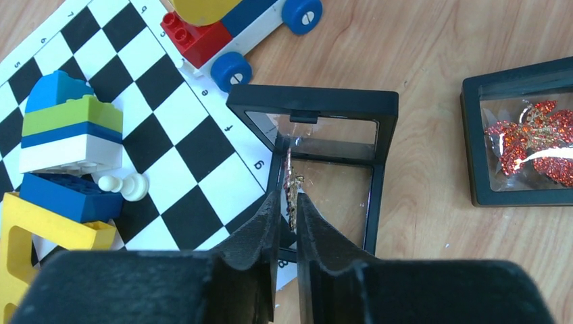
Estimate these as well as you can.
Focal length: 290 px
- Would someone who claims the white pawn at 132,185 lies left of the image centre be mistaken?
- no
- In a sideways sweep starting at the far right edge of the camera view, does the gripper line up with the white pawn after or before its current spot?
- after
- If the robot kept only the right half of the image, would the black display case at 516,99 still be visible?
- yes
